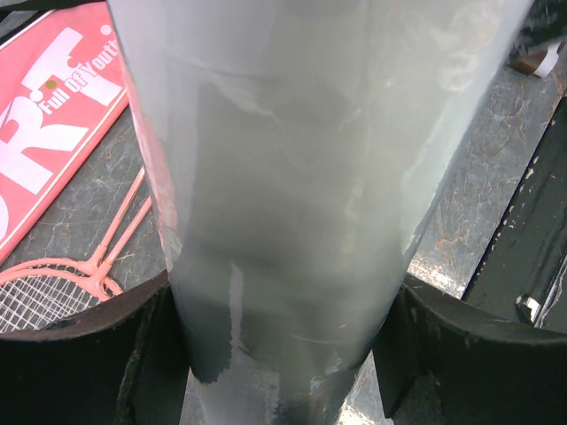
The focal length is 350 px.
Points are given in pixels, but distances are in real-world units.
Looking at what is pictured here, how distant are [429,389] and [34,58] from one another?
49.0cm

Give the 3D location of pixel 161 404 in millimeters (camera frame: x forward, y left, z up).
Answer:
(93, 34, -51)

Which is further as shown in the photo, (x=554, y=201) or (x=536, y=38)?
(x=554, y=201)

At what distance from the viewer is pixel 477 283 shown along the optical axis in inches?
12.66

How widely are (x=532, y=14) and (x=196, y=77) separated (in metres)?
0.229

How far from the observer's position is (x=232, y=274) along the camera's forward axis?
71mm

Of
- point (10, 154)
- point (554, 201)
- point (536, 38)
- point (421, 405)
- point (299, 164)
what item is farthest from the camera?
point (10, 154)

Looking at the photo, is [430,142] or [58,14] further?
[58,14]

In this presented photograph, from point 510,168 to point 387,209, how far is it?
0.353 metres

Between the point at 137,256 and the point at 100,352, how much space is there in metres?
0.304

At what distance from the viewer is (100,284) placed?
0.322 m

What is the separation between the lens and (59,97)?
37.4cm

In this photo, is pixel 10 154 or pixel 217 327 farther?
pixel 10 154

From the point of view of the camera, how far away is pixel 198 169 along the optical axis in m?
0.059

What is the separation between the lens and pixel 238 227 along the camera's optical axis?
2.50 inches

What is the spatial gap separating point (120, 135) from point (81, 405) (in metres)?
0.369

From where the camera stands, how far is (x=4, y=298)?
12.79 inches

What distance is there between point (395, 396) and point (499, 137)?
342mm

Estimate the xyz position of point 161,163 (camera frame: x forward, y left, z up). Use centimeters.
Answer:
(6.3, 2.3, 0.9)

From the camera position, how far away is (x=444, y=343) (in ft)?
0.227

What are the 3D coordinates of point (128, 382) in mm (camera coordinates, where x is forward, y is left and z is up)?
(73, 34, -36)

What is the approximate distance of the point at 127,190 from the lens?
360 millimetres

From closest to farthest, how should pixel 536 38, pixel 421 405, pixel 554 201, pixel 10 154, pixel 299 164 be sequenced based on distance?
pixel 299 164, pixel 421 405, pixel 536 38, pixel 554 201, pixel 10 154
